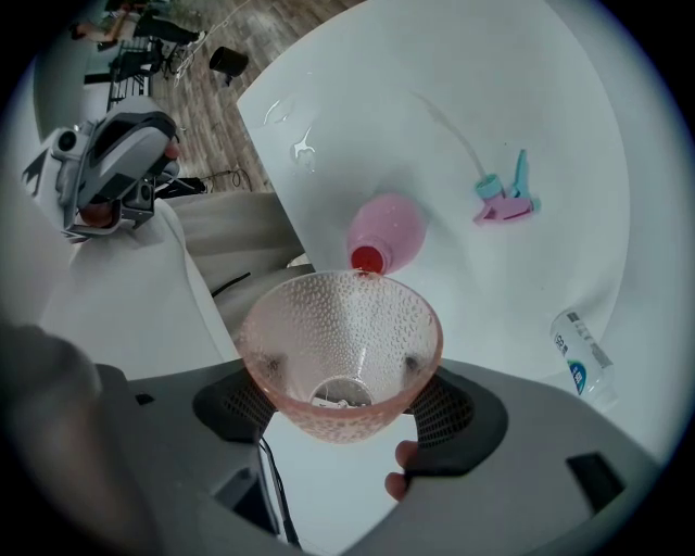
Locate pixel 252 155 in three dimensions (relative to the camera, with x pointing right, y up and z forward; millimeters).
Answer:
(-740, 975, 1042)

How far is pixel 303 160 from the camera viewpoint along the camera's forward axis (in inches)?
8.88

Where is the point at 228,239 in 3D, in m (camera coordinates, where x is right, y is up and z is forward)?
(-0.183, 0.059, 0.225)

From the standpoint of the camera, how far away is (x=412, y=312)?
0.081 metres

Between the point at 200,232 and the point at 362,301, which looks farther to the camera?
the point at 200,232

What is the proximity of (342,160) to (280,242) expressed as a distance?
0.635 ft

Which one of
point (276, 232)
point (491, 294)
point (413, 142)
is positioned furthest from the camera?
point (276, 232)

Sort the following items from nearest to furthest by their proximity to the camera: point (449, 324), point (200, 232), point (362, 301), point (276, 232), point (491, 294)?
point (362, 301)
point (200, 232)
point (491, 294)
point (449, 324)
point (276, 232)

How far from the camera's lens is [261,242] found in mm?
278

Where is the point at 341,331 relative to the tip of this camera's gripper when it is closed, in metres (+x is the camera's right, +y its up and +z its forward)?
(0.005, 0.018, -0.004)

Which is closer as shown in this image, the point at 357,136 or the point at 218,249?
the point at 357,136

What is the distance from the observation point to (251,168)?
43.24 inches

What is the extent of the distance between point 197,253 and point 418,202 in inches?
12.29

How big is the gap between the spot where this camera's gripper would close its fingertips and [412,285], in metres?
0.193

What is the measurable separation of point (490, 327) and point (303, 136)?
446mm

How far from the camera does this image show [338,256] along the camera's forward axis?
28.4cm

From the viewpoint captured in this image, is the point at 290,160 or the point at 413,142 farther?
the point at 290,160

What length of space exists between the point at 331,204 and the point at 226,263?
187 millimetres

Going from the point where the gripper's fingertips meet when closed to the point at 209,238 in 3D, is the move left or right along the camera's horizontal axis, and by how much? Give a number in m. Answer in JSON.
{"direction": "left", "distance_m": 0.191}

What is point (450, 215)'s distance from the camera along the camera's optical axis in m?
0.189

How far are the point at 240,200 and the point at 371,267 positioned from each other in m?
0.290

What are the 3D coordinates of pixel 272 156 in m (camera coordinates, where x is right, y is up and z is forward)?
(-0.128, 0.212, 0.238)

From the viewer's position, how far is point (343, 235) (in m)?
0.262

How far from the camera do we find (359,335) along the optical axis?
101 mm

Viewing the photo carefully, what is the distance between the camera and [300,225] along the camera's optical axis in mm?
282

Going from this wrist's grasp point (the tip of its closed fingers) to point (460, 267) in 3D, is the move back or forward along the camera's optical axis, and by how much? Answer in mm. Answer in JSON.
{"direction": "forward", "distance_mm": 105}

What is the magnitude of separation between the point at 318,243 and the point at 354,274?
20.7 centimetres
